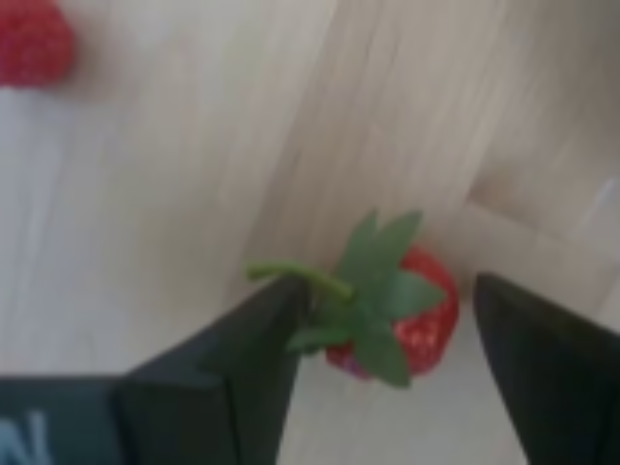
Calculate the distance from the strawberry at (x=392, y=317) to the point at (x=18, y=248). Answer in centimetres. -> The 3D distance between the strawberry at (x=392, y=317) and the point at (x=18, y=248) comes to 9.3 cm.
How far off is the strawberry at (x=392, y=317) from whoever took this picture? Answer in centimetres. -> The strawberry at (x=392, y=317) lies at roughly 9.7 cm from the camera.
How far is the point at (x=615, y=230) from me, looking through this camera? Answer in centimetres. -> The picture puts the point at (x=615, y=230) at a depth of 10.5 cm.
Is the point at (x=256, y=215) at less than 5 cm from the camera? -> nope
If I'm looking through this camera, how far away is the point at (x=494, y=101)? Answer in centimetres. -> The scene depth at the point at (x=494, y=101) is 9.9 cm.
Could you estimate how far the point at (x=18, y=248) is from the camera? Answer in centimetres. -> Relative to the camera, the point at (x=18, y=248) sits at a depth of 10.9 cm.
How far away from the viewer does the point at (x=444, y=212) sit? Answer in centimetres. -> The distance from the camera to the point at (x=444, y=212) is 10.5 cm.
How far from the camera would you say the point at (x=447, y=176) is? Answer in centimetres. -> The point at (x=447, y=176) is at a depth of 10.3 cm.
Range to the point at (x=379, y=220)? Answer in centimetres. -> The point at (x=379, y=220) sits 10.6 cm from the camera.
